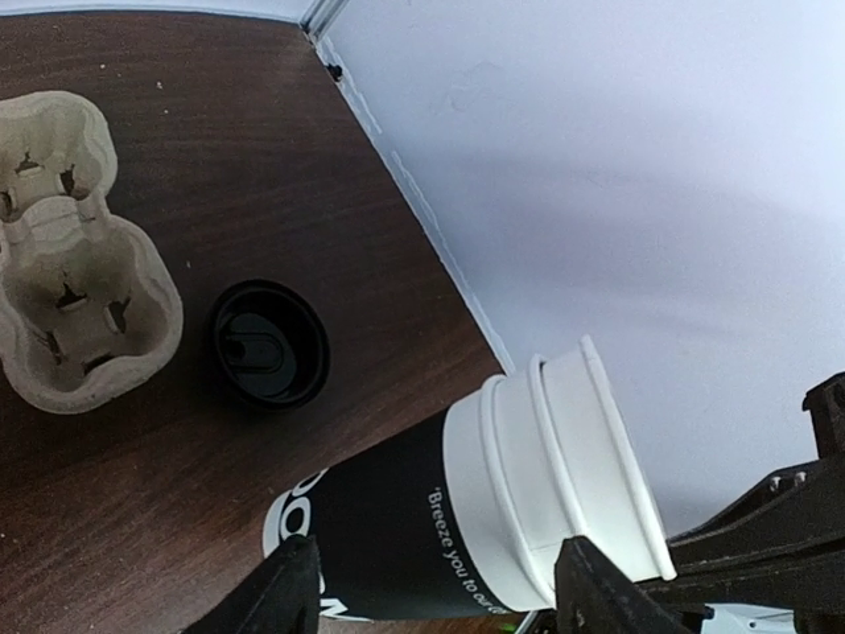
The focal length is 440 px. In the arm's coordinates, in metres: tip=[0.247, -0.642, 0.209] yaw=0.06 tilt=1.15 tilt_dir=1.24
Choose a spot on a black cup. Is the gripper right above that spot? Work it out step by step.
Black cup: pixel (383, 542)
Where the gripper would land: (224, 559)
Gap right in the picture: about 0.009 m
Gap up in the picture: about 0.007 m
Picture right, in the arm's axes = (cos(yaw), sin(yaw)) = (cos(0.06), sin(0.06)) = (0.998, 0.060)
Picture up, in the arm's axes = (-sin(yaw), cos(yaw)) = (-0.060, 0.998)
Move = gap right * picture right + gap up * picture up = 0.009 * (0.998, 0.060) + 0.007 * (-0.060, 0.998) = (0.009, 0.008) m
New position = tip + move = (0.247, -0.642) + (0.009, 0.008) = (0.256, -0.634) m
Distance to move = sqrt(0.009^2 + 0.008^2) = 0.012 m
Lined up (within 0.02 m)? 0.012 < 0.02, so yes
